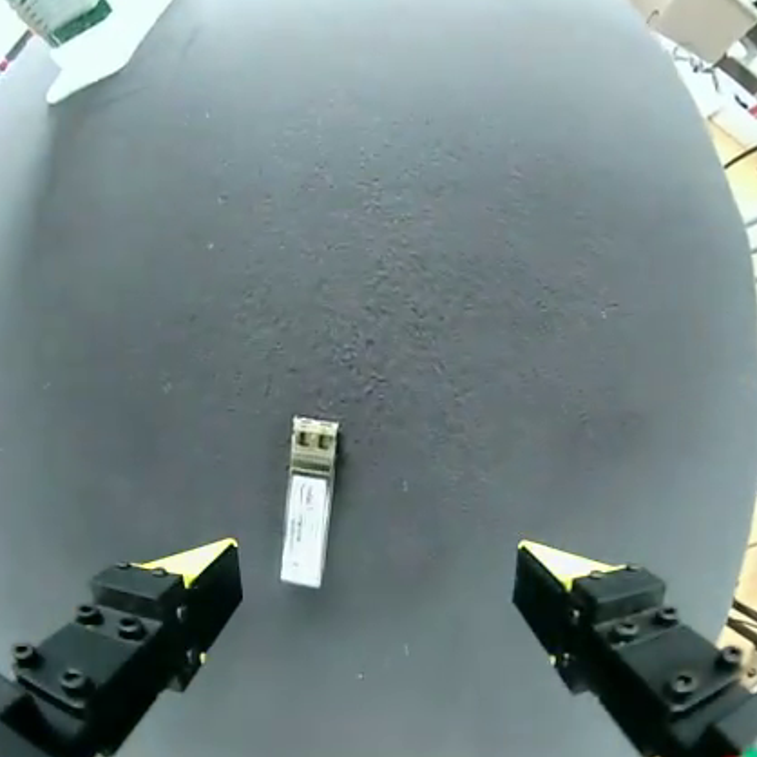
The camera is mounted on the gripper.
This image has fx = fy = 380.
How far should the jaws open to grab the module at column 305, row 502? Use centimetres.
~1.4 cm
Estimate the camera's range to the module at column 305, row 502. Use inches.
~4.5 in
